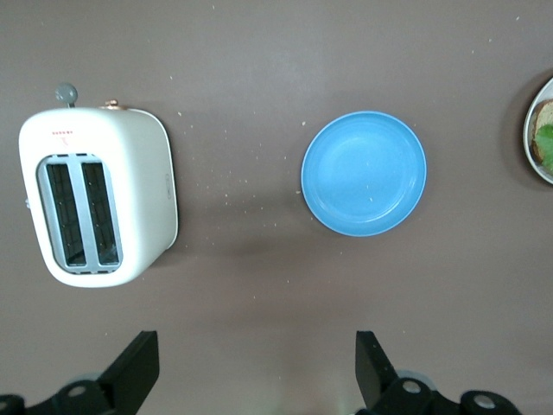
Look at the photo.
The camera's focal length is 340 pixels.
Depth of the toaster at (97,207) from the viewer (mm)?
423 millimetres

Which lies at the greater depth: the point at (225,387) or the point at (384,186)?
The point at (225,387)

Give the depth of the point at (370,97) relative to the camera. Answer in mm.
523 millimetres

Tell me how far into the scene the point at (137,132) sits, measured from the camera. Answer in mm.
430 millimetres

As seen in the photo, which lies farther from the camera: the point at (205,89) or the point at (270,364)?
The point at (270,364)

How far off is the point at (419,63) from whoever took this picture (mm)?
510 millimetres

Not the pixel distance, the real one: how far is the point at (384,186) from the toaster at (97,207) (mm)?
426 millimetres

